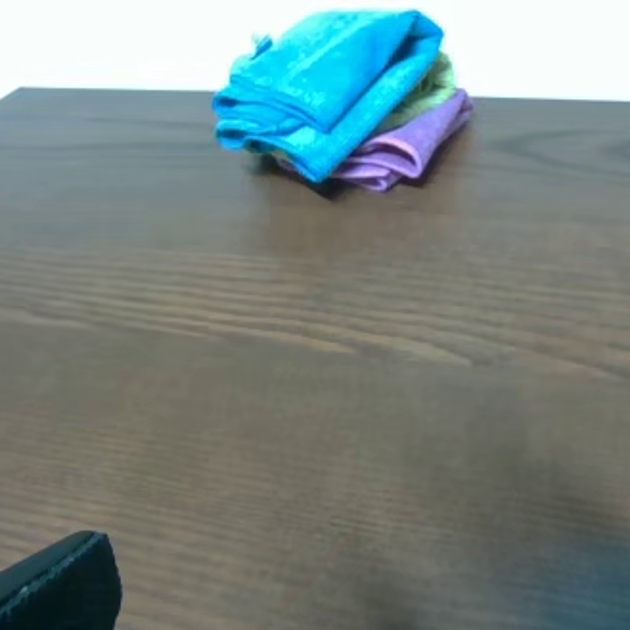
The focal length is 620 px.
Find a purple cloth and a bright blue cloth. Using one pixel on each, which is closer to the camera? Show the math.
Purple cloth: at (395, 154), depth: about 44.2 cm
Bright blue cloth: at (305, 102), depth: about 39.1 cm
Comparison: 39.1 < 44.2
Closer to the camera: bright blue cloth
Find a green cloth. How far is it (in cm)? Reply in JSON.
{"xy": [433, 92], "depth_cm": 47.8}
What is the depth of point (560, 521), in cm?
25.7
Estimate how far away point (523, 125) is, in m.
0.532
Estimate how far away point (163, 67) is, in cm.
64.3
